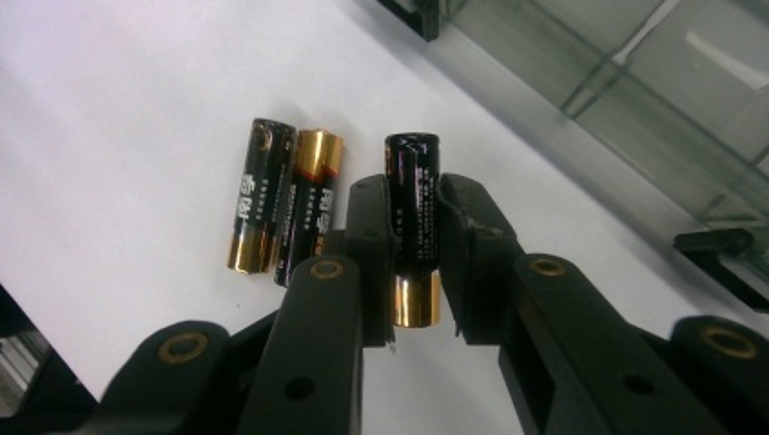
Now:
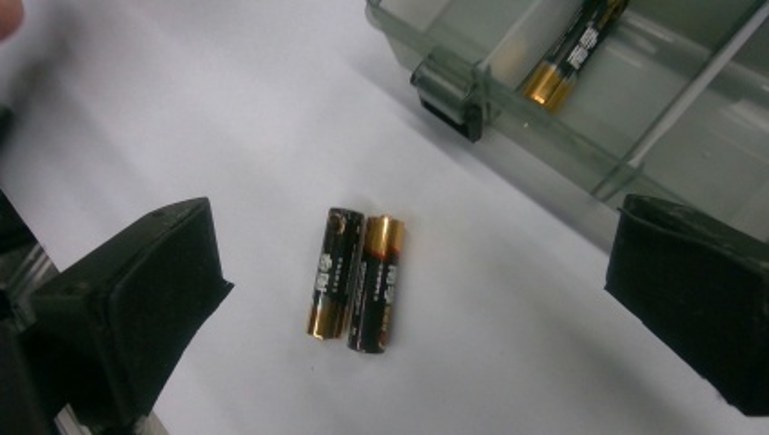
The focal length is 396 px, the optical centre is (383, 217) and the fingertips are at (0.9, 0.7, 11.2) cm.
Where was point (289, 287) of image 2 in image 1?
[209, 215]
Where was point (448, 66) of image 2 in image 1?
out of view
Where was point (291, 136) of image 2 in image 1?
[207, 30]
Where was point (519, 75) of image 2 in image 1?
out of view
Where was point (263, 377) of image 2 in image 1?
[183, 316]
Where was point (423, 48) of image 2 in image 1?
out of view
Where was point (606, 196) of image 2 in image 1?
[577, 112]
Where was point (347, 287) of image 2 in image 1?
[274, 213]
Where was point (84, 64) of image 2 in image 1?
out of view
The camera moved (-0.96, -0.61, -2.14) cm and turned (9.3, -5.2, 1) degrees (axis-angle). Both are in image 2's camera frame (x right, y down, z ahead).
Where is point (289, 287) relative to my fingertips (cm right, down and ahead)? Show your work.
Match in image 1: (209, 215)
Lens distortion: small
Corrected for the turn = (209, 215) rotated by (-9.3, 5.2, -1) degrees = (249, 281)
Disparity in x = 249 − 289 = -40 px
Pixels from centre = 249 − 383 = -134 px
Depth = (focal length × move right − pixels from centre × move ahead) / disparity = (396 × (-0.96) − (-134) × (-2.14)) / (-40) = (-380.16 − 286.76) / (-40) = -666.92 / (-40) = 16.7 cm
Right of the camera = (x − centre x) × depth / focal length = (289 − 383) × 16.7 / 396 = -4.0 cm
Down from the camera = (y − centre y) × depth / focal length = (287 − 217) × 16.7 / 396 = 3.0 cm
From the fingertips = (right, down, depth) − fingertips = (-4.0, 3.0, 16.7) − (0.9, 0.7, 11.2) = (-4.9, 2.3, 5.5) cm
Between the fingers? no
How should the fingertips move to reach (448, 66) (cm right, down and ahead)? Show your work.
Match in image 1: out of view, so can't triangulate
Depth by eye ≈ 12.0 cm
Right of the camera = (x − centre x) × depth / focal length = (448 − 383) × 12.0 / 396 = 2.0 cm
Down from the camera = (y − centre y) × depth / focal length = (66 − 217) × 12.0 / 396 = -4.6 cm
From the fingertips = (right, down, depth) − fingertips = (2.0, -4.6, 12.0) − (0.9, 0.7, 11.2) = (1.1, -5.3, 0.8) cm
Between the fingers? no
